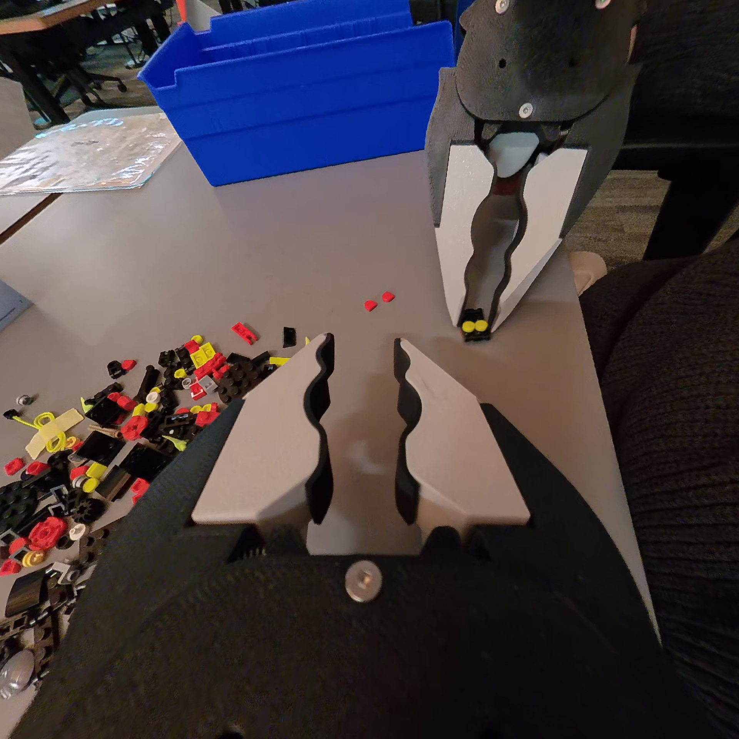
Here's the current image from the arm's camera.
### How far away from the viewer does the surface at (476, 173) sit (centimetres)? Round it. Leave out the unit.
17

### More than 17 cm between the camera and the surface at (355, 181)?
yes

### How far into the scene is the surface at (540, 402), counting from the camera (centimetres)? Round it. Leave out the unit.
18

